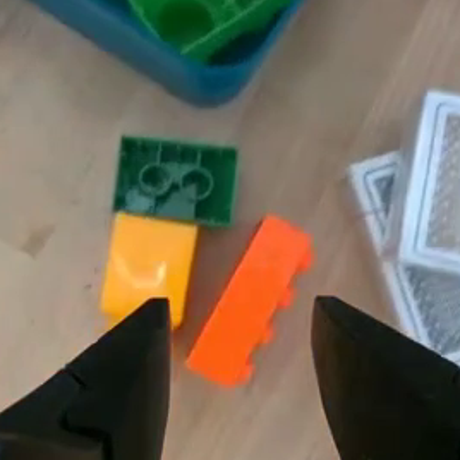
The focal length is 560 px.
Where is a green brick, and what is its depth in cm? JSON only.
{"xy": [177, 175], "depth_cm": 22.0}
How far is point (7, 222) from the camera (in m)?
0.239
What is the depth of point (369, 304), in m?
0.234
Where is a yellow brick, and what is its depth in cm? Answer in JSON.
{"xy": [151, 253], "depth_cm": 20.6}
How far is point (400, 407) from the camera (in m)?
0.069
